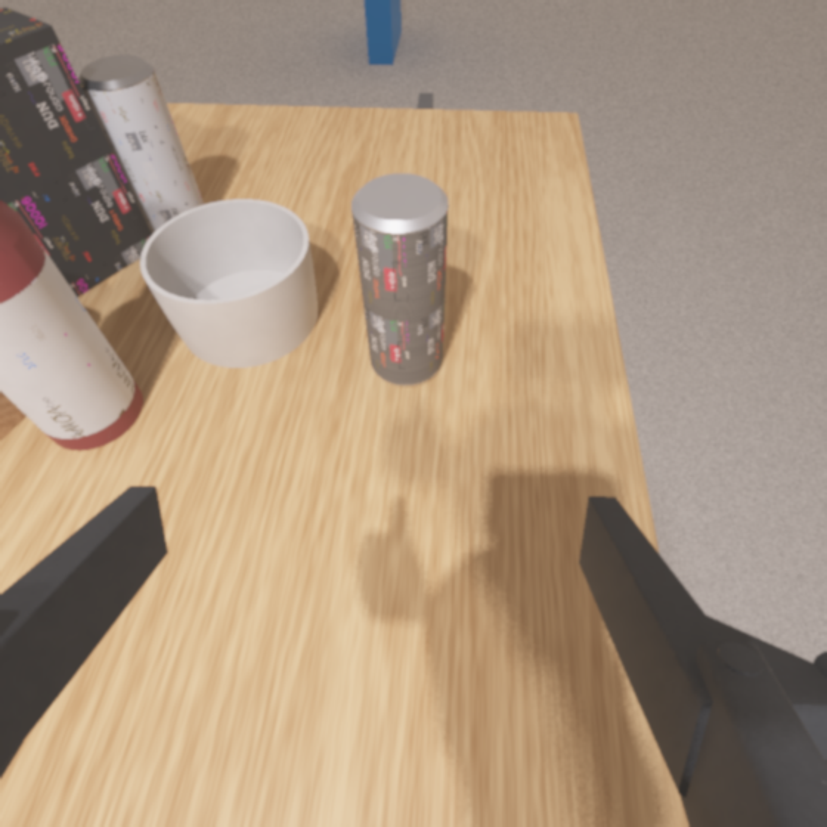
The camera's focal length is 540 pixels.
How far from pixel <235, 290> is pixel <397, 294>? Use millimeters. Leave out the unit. 190
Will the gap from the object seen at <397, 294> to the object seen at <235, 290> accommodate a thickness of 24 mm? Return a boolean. True
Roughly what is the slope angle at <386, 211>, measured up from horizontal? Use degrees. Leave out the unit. 1
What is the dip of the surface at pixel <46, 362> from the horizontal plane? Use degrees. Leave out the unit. 90
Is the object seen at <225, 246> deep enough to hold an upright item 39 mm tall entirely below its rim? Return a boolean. True
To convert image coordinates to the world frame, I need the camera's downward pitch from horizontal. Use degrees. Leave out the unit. 54
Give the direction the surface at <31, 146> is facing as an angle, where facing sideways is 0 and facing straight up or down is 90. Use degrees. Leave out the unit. 0
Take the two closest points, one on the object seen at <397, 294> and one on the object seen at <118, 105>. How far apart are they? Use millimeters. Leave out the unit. 218
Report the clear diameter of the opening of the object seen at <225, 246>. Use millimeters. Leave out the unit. 108
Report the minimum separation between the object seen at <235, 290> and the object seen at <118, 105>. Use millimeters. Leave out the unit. 65
